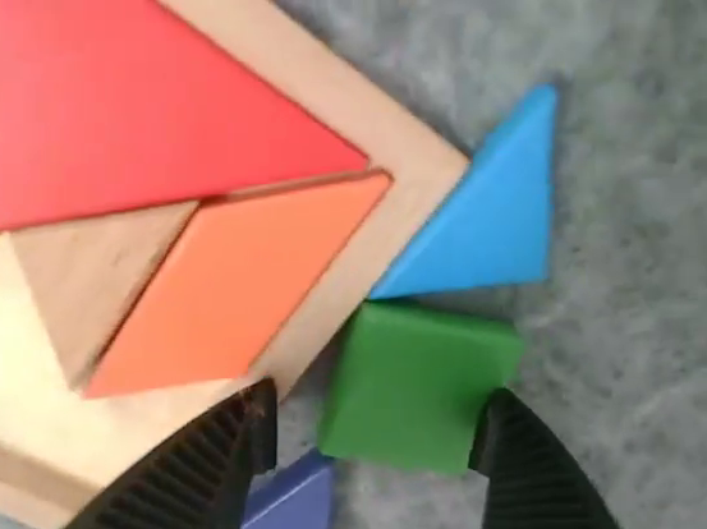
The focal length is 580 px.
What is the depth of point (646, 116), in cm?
10.7
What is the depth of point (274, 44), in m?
0.093
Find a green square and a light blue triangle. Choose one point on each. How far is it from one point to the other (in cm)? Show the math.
Green square: pixel (418, 385), depth ≈ 12.2 cm
Light blue triangle: pixel (482, 206), depth ≈ 10.7 cm
Difference in the image plane ≈ 3.6 cm
Depth difference = 12.2 - 10.7 = 1.5 cm
Straight-line distance = √(difference in the image plane² + depth difference²) = √(3.6² + 1.5²) = 3.9 cm
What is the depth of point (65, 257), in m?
0.107
